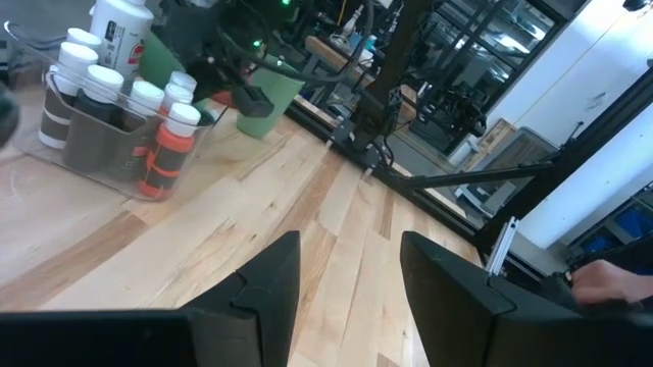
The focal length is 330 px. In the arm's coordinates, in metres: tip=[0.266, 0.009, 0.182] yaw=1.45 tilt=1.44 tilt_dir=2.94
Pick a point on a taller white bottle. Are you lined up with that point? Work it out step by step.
Taller white bottle: at (120, 23)
Going straight down, the gripper lands: below the image
Gap right in the image ≈ -0.206 m
Gap up in the image ≈ 0.261 m
Image right, in the arm's axes = (cos(yaw), sin(yaw)) = (cos(1.45), sin(1.45)) = (0.121, 0.993)
Image up, in the arm's axes = (-sin(yaw), cos(yaw)) = (-0.993, 0.121)
Move = gap right × image right + gap up × image up = -0.206 × (0.121, 0.993) + 0.261 × (-0.993, 0.121) = (-0.284, -0.173) m
Goal = tip + move = (0.266, 0.009) + (-0.284, -0.173) = (-0.018, -0.164) m
Length of the move = √((-0.284)² + (-0.173)²) = 0.333 m
Lined up (within 0.02 m)? 0.333 ≥ 0.02, so no
